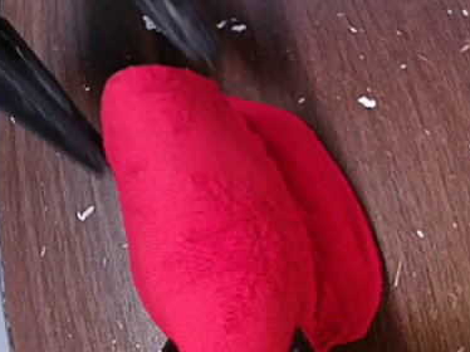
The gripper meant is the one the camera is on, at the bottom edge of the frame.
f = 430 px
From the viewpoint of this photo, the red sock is 7.4 centimeters away.
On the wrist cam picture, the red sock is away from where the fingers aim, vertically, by 3.6 centimeters up.
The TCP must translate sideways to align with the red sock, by 0.2 centimeters to the right.
